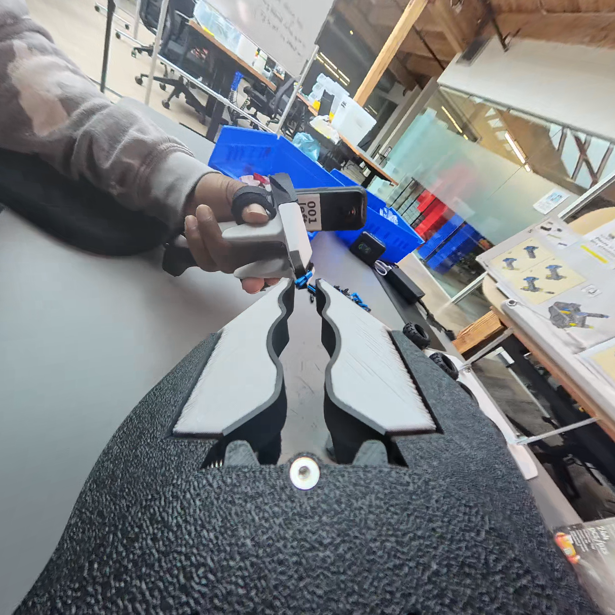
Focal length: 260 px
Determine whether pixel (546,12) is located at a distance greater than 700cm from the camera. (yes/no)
no

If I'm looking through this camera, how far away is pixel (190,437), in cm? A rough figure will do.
about 6cm

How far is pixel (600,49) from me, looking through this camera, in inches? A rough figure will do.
about 123in

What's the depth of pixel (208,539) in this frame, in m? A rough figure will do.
about 0.04m

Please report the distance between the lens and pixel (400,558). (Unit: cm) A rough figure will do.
about 4cm

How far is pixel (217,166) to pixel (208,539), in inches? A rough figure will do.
about 20in

